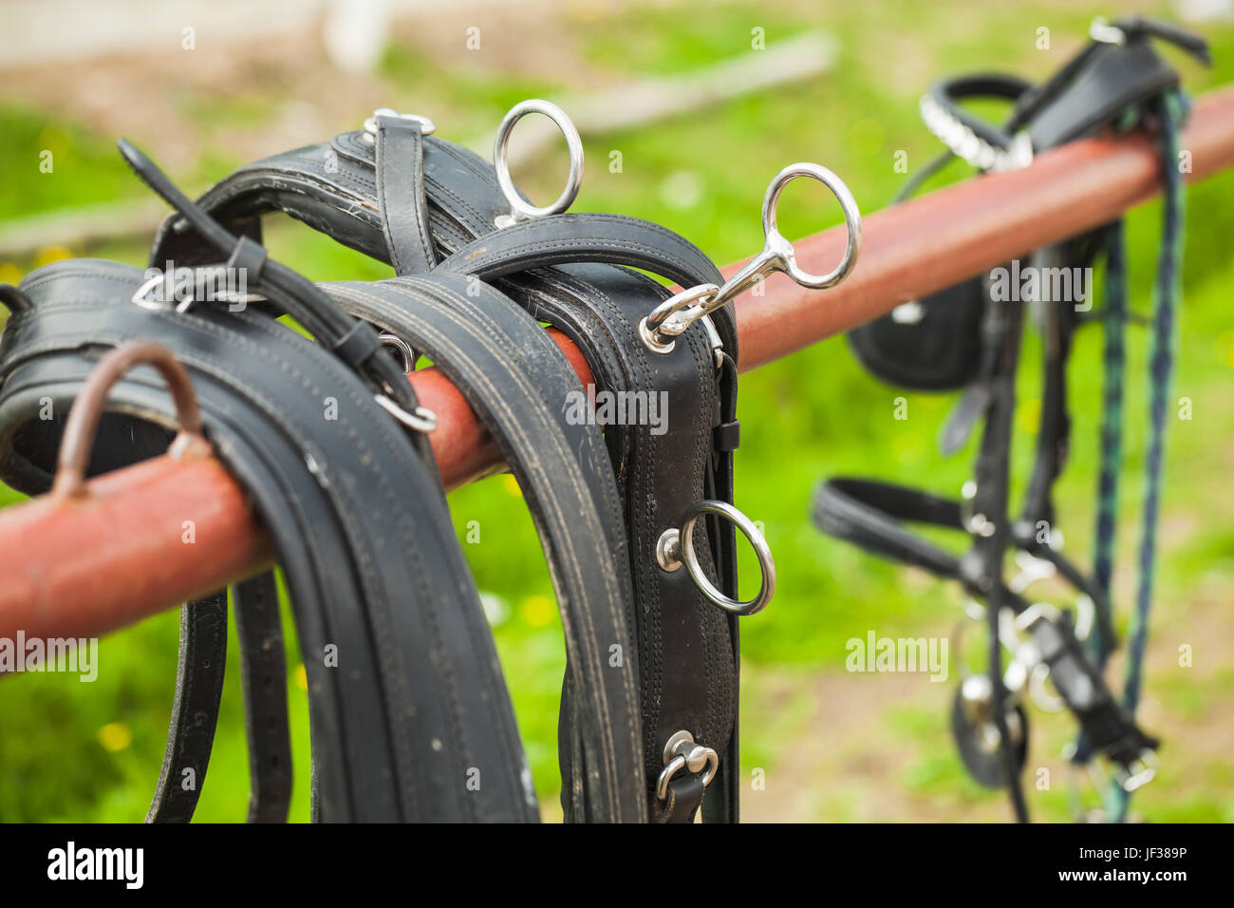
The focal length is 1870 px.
How far away from the viewer does point (889, 279) sit? (in cm)
Answer: It's about 104.1 centimetres away.
How far does the camera sit from the chrome ring on strap at pixel (759, 266)? (in cm)
Answer: It's 80.6 centimetres away.
Work out which of the large metal ring at pixel (504, 165) and point (388, 543) is closer to the camera.
Answer: Point (388, 543), by the look of it.
How far is point (387, 413) from where the picture was taken? (in cm)
Answer: 74.1 centimetres.
Next, the distance between the chrome ring on strap at pixel (759, 266) and the large metal ring at pixel (504, 165). (in cm)
Answer: ~15.7 centimetres
i need the depth for point (419, 525)
(in cm)
Answer: I'd say 72.4 centimetres.
